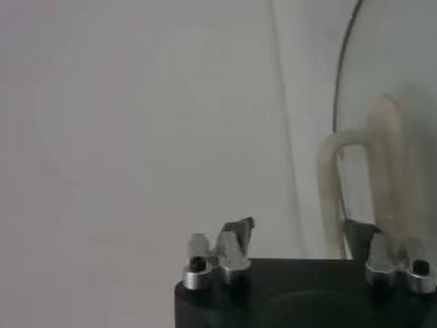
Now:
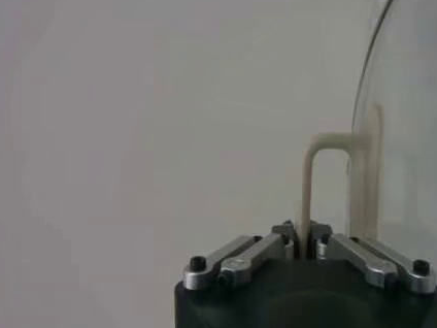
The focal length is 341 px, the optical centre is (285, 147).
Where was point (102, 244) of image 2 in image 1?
out of view
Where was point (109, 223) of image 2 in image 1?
out of view
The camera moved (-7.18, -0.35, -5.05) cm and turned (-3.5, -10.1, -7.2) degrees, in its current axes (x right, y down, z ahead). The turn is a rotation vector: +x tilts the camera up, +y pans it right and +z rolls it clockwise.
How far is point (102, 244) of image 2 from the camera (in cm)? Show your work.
In image 1: out of view, so can't triangulate
Depth ≈ 47.8 cm
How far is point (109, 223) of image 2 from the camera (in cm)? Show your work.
In image 1: out of view, so can't triangulate
Depth ≈ 47.7 cm
